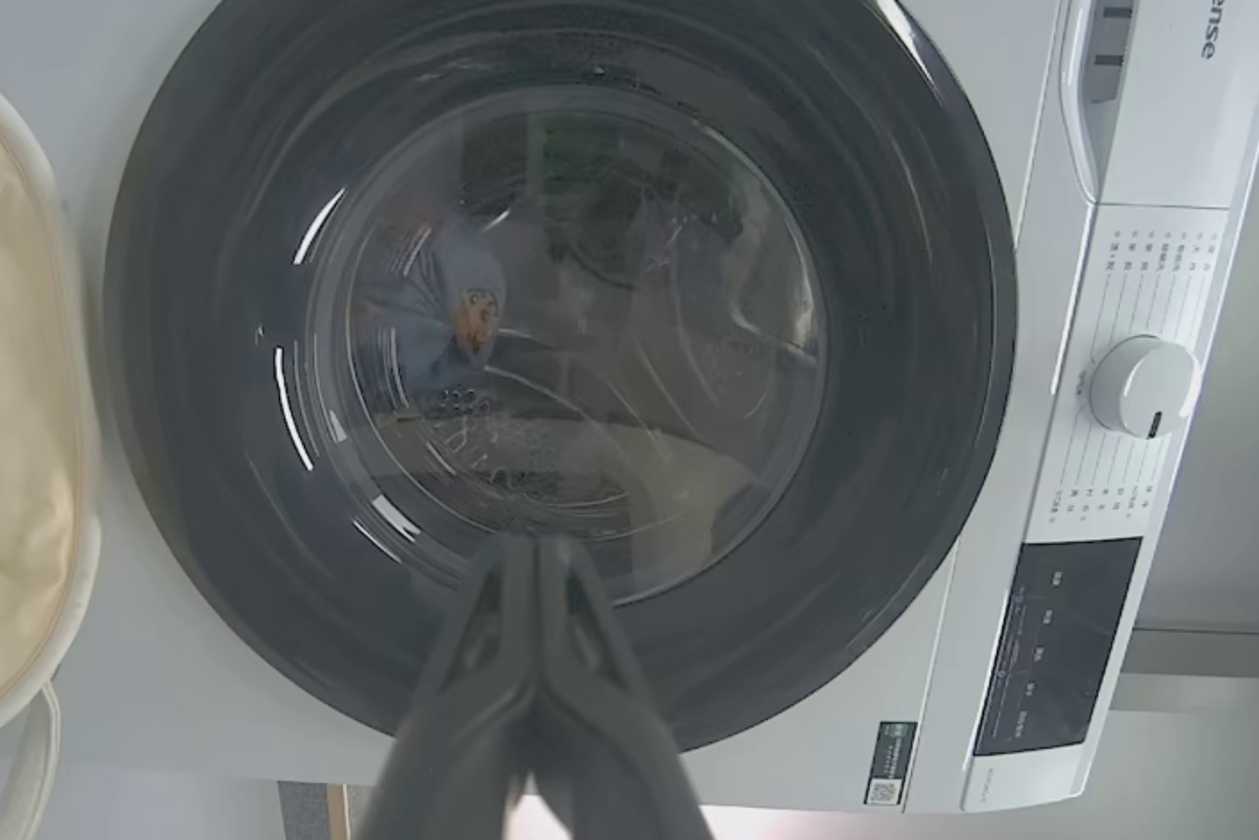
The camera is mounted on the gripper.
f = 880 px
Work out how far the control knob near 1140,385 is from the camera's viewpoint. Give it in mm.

449 mm

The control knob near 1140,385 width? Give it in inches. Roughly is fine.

2 in

